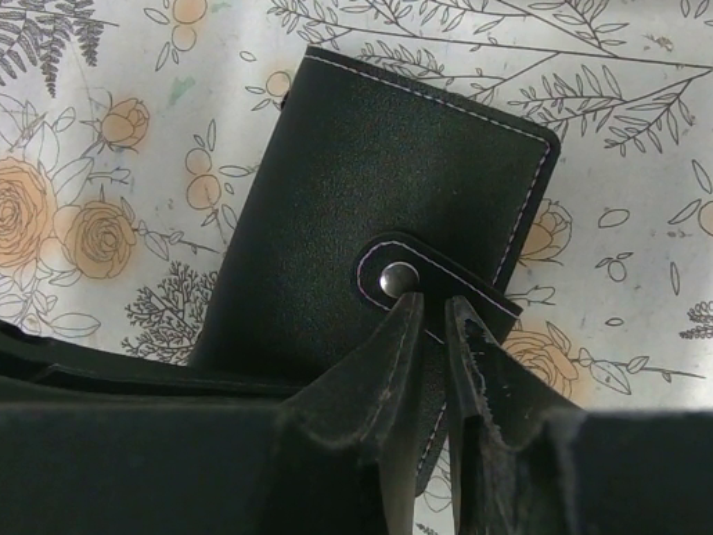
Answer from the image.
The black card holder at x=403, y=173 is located 4 cm from the end effector's fingertips.
